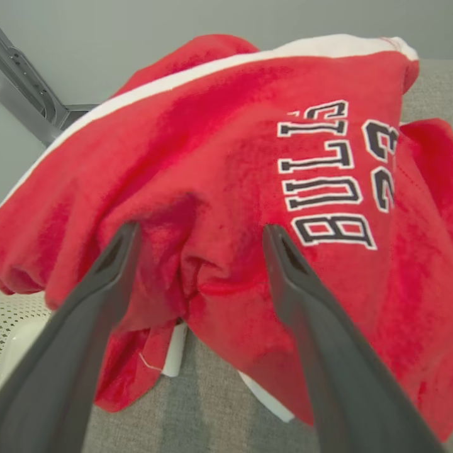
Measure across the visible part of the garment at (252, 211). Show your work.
Actual span ≈ 13.3 cm
Edge pixels: (239, 371), (266, 51)
Span in pixels = √((266 - 239)² + (371 - 51)²) = 321 px
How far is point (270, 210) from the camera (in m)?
0.11
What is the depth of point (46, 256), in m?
0.12
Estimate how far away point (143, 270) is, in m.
0.11
